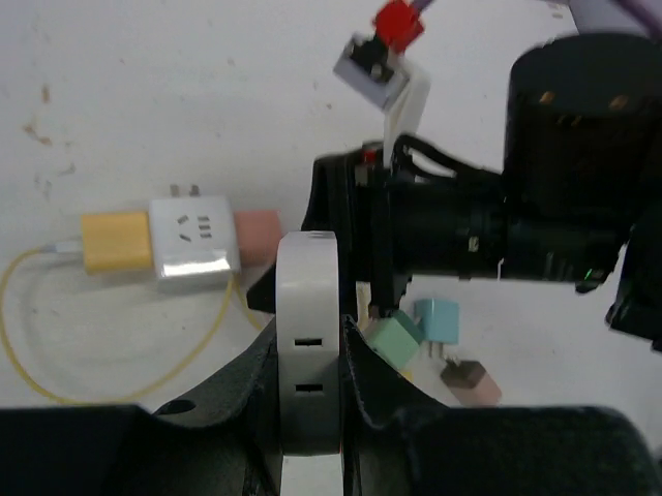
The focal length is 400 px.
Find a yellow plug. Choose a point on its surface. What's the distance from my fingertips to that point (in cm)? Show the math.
Where the fingertips would meet: at (315, 317), depth ≈ 14.8 cm
Yellow plug: at (116, 238), depth ≈ 27.2 cm
Ahead = object depth − fingertip depth = 27.2 − 14.8 = 12.4 cm
Right of the fingertips ≈ -14.2 cm
Down from the fingertips ≈ -3.3 cm
Straight-line distance = √(ahead² + right² + down²) = √(12.4² + (-14.2)² + (-3.3)²) = 19.1 cm
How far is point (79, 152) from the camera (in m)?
0.32
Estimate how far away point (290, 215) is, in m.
0.39
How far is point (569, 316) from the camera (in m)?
0.51
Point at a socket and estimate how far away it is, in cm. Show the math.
Position in the image: (191, 229)
Opposite edges: (152, 245), (236, 236)
Size in the image = √((236 − 152)² + (245 − 236)²) = 84 px
Real size ≈ 5.7 cm
Depth = focal length × real size ÷ size in the image = 400 × 5.7 ÷ 84 = 27.1 cm
